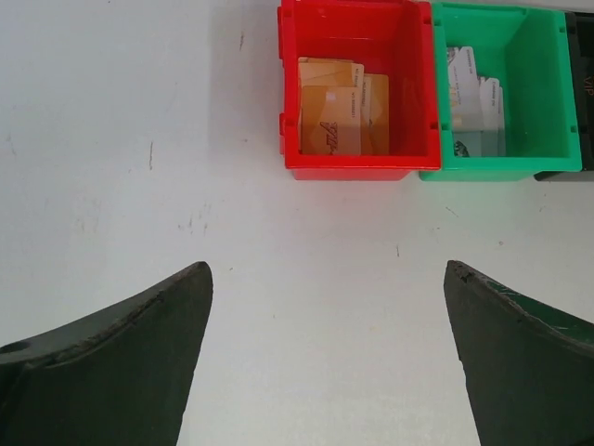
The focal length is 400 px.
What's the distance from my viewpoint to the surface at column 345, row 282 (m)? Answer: Maybe 0.36 metres.
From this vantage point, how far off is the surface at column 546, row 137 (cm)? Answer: Roughly 33 centimetres from the viewpoint.
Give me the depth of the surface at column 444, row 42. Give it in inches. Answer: I'd say 12 inches.
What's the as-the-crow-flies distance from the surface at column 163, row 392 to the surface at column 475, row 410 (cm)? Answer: Best guess: 9 centimetres.
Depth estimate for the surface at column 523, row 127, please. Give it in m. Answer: About 0.36 metres.
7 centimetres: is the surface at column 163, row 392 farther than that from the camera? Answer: Yes
